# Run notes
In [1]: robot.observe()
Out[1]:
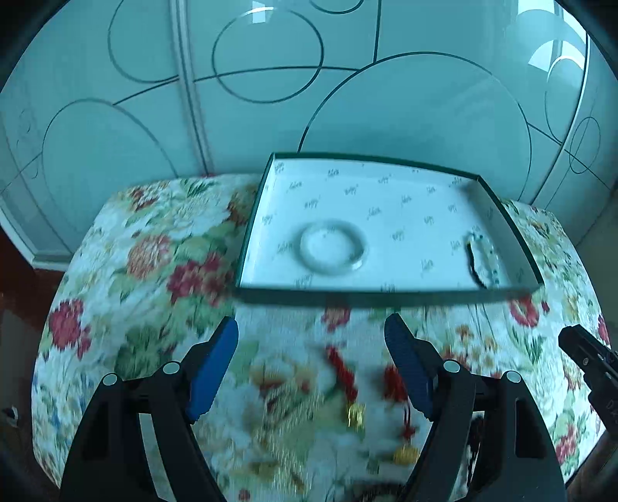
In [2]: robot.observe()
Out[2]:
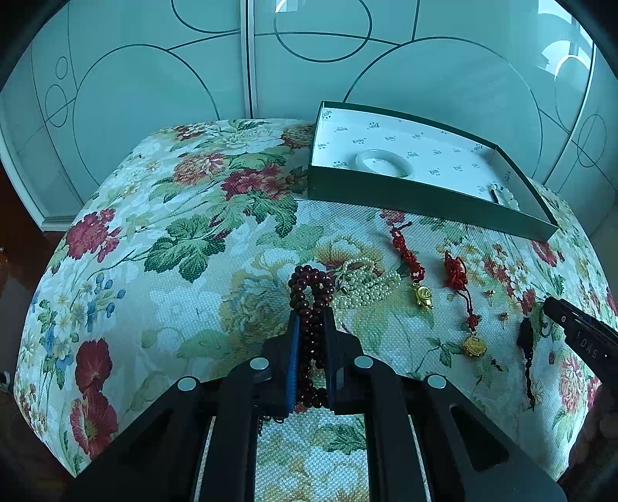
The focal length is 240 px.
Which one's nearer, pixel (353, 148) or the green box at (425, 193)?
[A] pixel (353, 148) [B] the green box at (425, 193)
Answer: [B] the green box at (425, 193)
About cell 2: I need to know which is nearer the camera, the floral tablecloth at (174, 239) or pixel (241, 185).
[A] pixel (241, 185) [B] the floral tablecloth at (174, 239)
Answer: [B] the floral tablecloth at (174, 239)
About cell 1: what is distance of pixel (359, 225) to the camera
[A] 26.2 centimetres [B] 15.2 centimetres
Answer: [A] 26.2 centimetres
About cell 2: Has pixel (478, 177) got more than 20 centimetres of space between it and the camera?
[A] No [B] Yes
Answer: [B] Yes
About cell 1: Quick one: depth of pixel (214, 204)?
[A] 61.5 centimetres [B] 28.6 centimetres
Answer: [B] 28.6 centimetres
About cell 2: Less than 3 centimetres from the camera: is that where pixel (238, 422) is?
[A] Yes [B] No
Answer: [B] No
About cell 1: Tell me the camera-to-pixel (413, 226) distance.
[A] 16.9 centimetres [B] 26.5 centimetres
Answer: [B] 26.5 centimetres
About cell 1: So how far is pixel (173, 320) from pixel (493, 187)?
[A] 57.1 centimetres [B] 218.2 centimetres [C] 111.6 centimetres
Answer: [A] 57.1 centimetres
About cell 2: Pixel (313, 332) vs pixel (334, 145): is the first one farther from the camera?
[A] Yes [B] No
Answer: [B] No
